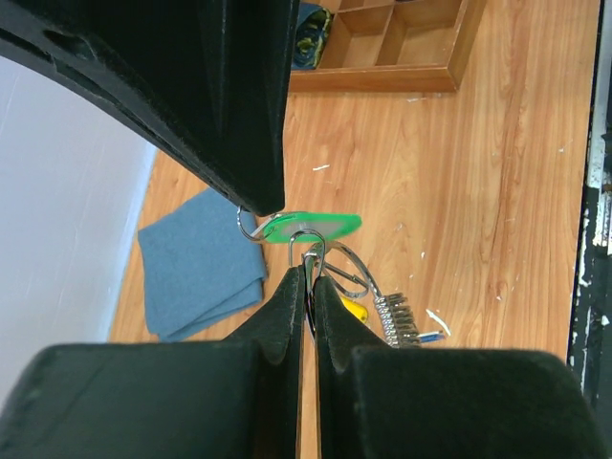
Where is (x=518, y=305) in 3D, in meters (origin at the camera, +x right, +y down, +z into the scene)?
(0.192, 0.067, 0.344)

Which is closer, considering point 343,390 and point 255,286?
point 343,390

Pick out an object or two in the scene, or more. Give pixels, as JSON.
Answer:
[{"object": "thin silver wire keyring", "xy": [347, 273]}, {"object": "green oblong plastic tag", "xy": [313, 227]}]

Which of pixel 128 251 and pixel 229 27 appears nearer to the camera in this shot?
pixel 229 27

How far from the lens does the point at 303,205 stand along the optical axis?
20.15 inches

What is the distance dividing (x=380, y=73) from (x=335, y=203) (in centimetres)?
16.4

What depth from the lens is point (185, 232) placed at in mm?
611

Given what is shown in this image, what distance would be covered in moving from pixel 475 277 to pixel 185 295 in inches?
16.49

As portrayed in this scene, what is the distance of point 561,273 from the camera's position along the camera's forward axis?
0.331m

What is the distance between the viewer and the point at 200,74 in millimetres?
101

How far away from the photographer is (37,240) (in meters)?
0.623

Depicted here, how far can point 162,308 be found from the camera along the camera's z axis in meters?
0.597

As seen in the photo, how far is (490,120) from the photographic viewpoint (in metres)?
0.396

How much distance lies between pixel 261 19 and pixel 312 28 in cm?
44.8

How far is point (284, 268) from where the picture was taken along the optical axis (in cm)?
50.6

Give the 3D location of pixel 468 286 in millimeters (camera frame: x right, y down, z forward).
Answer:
(156, 53, 372)

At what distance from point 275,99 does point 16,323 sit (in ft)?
2.324

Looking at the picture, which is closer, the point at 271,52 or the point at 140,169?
the point at 271,52
